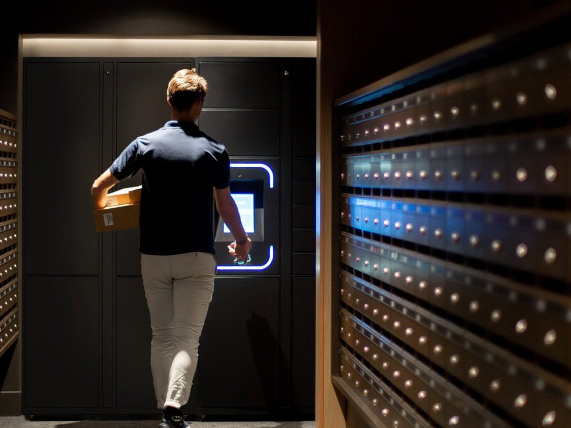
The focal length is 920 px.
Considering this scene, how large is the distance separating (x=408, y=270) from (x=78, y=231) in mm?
2912

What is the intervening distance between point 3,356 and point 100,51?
1960 millimetres

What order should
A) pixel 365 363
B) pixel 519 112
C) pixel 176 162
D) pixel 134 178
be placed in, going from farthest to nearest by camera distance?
1. pixel 134 178
2. pixel 176 162
3. pixel 365 363
4. pixel 519 112

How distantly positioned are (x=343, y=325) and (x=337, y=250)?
12.7 inches

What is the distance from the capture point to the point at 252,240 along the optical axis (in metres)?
5.17

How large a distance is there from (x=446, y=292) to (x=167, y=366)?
7.98 feet

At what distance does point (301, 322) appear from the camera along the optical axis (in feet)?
17.0

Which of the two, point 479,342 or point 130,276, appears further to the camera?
point 130,276

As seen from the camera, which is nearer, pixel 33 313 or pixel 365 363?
pixel 365 363

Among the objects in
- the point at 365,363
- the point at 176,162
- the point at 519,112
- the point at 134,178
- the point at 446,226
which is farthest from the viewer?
the point at 134,178

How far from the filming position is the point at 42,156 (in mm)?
5170

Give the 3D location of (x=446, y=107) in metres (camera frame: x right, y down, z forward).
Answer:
(0.40, -0.27, 2.31)

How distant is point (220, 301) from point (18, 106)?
164cm

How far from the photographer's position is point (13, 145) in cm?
526

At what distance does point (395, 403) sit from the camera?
2916 millimetres

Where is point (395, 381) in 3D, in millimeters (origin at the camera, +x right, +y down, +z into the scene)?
(346, 528, 2912)

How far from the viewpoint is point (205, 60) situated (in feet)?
16.9

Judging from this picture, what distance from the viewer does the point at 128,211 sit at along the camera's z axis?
4538 mm

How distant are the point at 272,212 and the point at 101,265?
1011 mm

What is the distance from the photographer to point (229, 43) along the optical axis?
576 cm

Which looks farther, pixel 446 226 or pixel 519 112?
pixel 446 226

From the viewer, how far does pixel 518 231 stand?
184 cm

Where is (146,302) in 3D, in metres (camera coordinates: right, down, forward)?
(-0.78, 0.50, 5.21)
